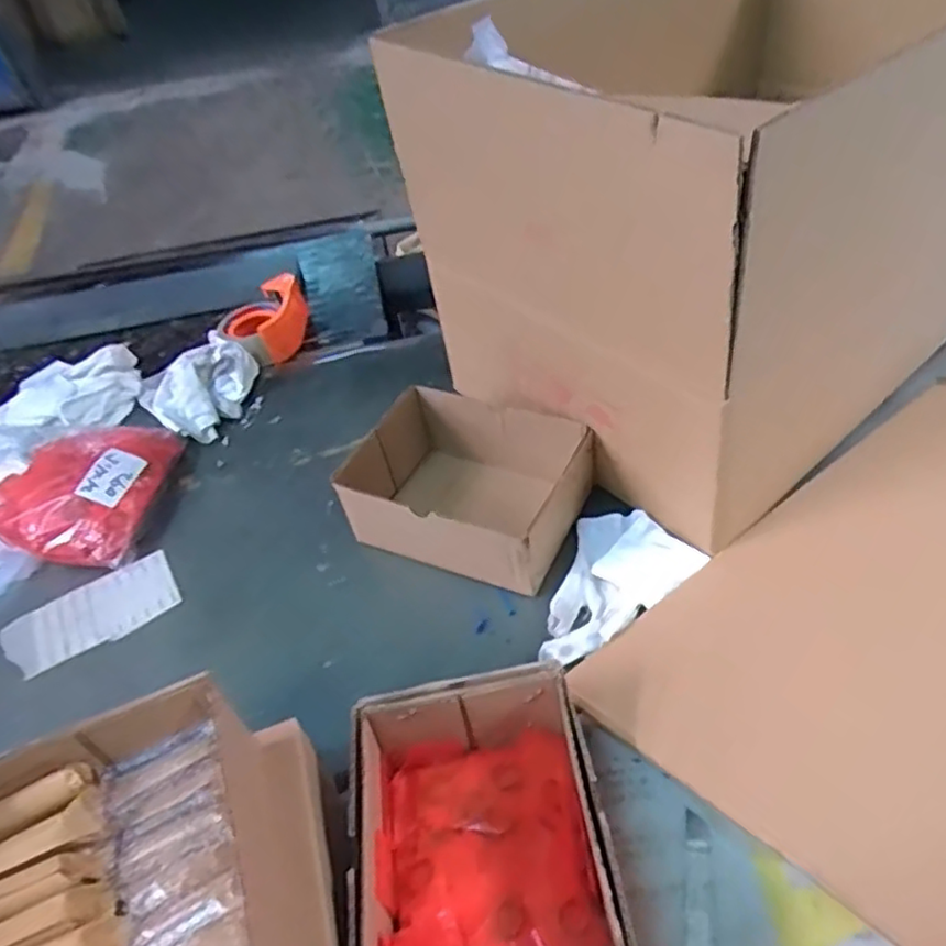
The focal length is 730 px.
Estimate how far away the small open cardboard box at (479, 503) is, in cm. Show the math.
Edge pixels: (354, 449), (577, 518)
Actual span ≈ 22.9 cm
Apparent span = √((577 - 354)² + (518 - 449)²) = 233 px
Depth = focal length × actual span / apparent span = 730 × 22.9 / 233 = 71.7 cm
